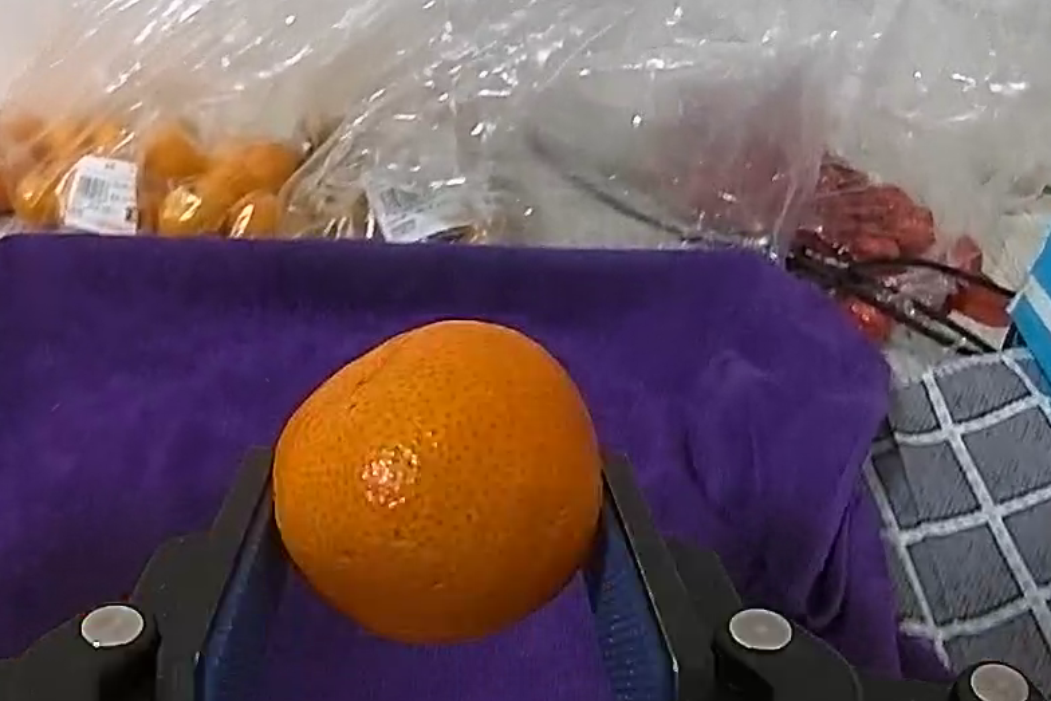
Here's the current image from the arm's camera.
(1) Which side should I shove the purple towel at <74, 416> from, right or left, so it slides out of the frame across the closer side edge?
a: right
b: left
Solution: a
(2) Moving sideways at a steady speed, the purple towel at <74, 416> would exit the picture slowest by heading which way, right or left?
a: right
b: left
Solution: a
